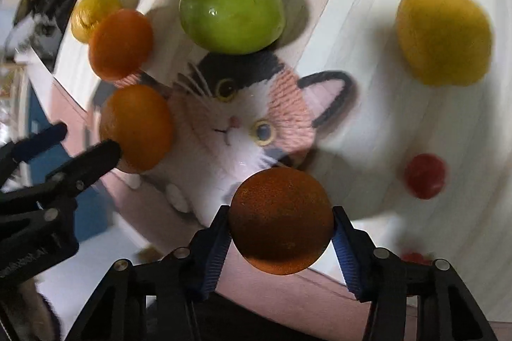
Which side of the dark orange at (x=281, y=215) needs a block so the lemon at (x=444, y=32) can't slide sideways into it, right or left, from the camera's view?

right

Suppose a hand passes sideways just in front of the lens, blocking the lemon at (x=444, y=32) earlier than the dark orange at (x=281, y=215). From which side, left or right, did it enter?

right

